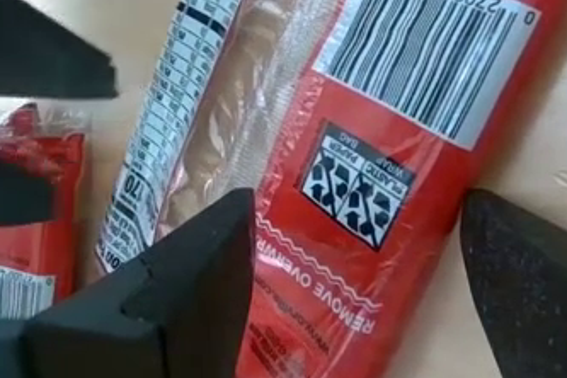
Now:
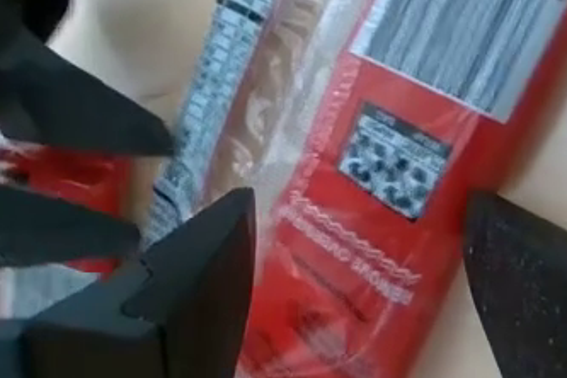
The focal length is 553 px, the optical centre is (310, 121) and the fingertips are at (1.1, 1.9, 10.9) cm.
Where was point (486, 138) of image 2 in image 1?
[450, 163]
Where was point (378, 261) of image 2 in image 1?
[340, 288]
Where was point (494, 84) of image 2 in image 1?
[459, 109]
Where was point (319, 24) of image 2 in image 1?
[282, 39]
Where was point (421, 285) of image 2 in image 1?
[382, 313]
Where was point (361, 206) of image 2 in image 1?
[324, 231]
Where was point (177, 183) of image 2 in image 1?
[138, 196]
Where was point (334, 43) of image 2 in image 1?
[297, 59]
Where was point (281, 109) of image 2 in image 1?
[244, 125]
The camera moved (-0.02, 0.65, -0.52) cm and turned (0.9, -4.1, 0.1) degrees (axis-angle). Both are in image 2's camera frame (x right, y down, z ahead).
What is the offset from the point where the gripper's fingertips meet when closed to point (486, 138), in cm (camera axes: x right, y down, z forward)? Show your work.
Match in image 1: (450, 163)
Lens distortion: small
With the camera's turn undone = (450, 163) rotated by (-0.9, 4.1, -0.1) degrees = (493, 172)
Parallax in y = 172 − 138 = 34 px
Pixels from centre = 172 − 121 = 51 px
Depth = (focal length × move down − pixels from centre × move ahead) / parallax = (553 × 0.65 − 51 × (-0.52)) / 34 = (359.45 − (-26.52)) / 34 = 385.97 / 34 = 11.4 cm
Right of the camera = (x − centre x) × depth / focal length = (486 − 310) × 11.4 / 553 = 3.6 cm
Down from the camera = (y − centre y) × depth / focal length = (138 − 121) × 11.4 / 553 = 0.4 cm
From the fingertips = (right, down, depth) − fingertips = (3.6, 0.4, 11.4) − (1.1, 1.9, 10.9) = (2.5, -1.5, 0.5) cm
Would the fingertips close on that exact spot? maybe
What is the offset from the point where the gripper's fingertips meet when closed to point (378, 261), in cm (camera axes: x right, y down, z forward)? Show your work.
Match in image 1: (340, 288)
Lens distortion: small
With the camera's turn undone = (340, 288) rotated by (-0.9, 4.1, -0.1) degrees = (380, 299)
Parallax in y = 299 − 261 = 38 px
Pixels from centre = 299 − 121 = 178 px
Depth = (focal length × move down − pixels from centre × move ahead) / parallax = (553 × 0.65 − 178 × (-0.52)) / 38 = (359.45 − (-92.56)) / 38 = 452.01 / 38 = 11.9 cm
Right of the camera = (x − centre x) × depth / focal length = (378 − 310) × 11.9 / 553 = 1.5 cm
Down from the camera = (y − centre y) × depth / focal length = (261 − 121) × 11.9 / 553 = 3.0 cm
From the fingertips = (right, down, depth) − fingertips = (1.5, 3.0, 11.9) − (1.1, 1.9, 10.9) = (0.4, 1.1, 1.0) cm
Would the fingertips close on that exact spot? maybe
